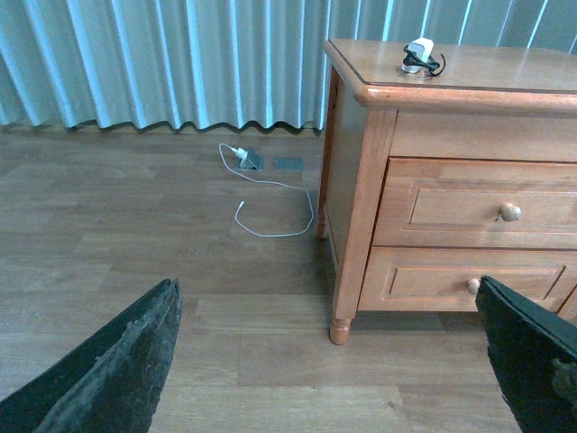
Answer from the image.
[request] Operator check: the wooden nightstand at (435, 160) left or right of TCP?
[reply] right
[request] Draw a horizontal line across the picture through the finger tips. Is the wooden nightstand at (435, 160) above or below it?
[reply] above
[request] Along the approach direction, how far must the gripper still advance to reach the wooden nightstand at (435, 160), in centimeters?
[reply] 37.7cm
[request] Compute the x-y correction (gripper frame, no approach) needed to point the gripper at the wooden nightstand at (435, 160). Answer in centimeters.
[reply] 18.8cm right, 9.8cm down
